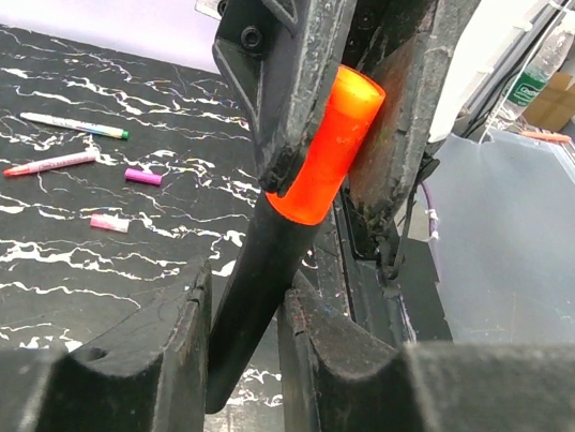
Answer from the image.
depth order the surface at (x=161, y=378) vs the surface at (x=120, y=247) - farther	the surface at (x=120, y=247)
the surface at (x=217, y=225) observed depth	53.5 cm
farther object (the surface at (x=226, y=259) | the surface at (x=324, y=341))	the surface at (x=226, y=259)
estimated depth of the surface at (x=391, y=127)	10.0 cm
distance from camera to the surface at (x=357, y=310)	52.6 cm
